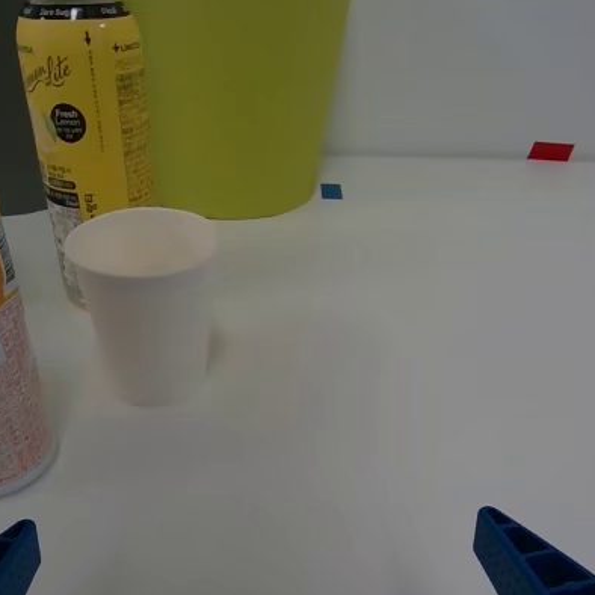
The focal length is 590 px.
Find the true width of the cup seen at (147, 307). Report lengths in millimetres.

roughly 58 mm

Give the depth of the cup seen at (147, 307) relative to the camera. Report lengths in millimetres.

roughly 255 mm

What distance is the light green bin seen at (228, 58) from the camera at? Report lengths in millimetres.

roughly 412 mm

